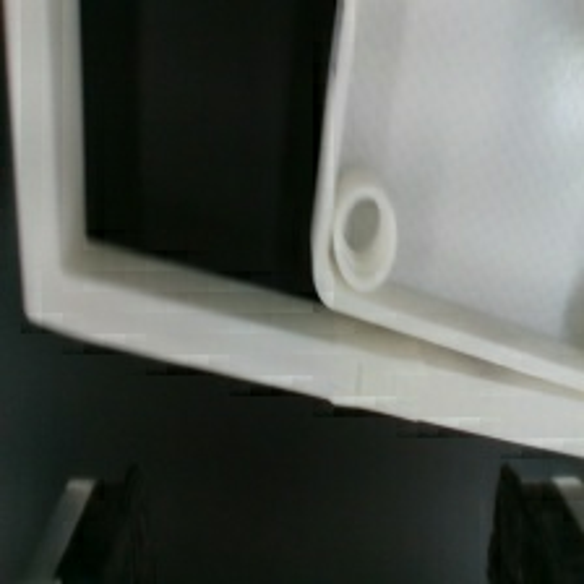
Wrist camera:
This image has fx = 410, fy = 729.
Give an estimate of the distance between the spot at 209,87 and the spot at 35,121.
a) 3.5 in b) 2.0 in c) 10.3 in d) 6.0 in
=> a
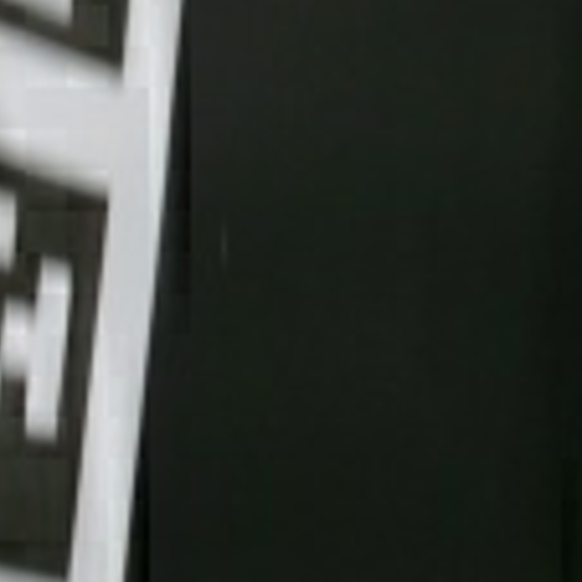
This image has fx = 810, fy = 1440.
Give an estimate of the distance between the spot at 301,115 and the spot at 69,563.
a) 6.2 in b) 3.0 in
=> b
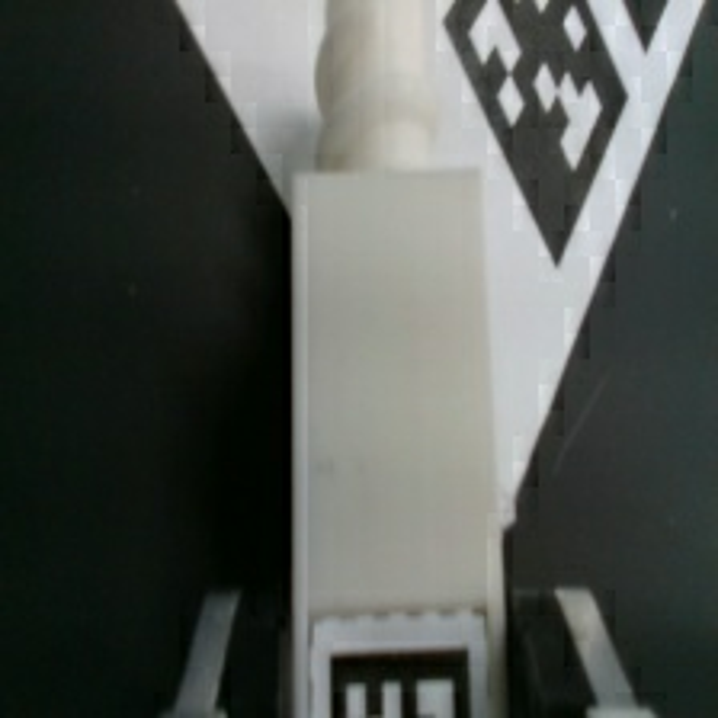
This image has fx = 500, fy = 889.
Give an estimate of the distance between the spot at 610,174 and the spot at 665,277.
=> 1.0 in
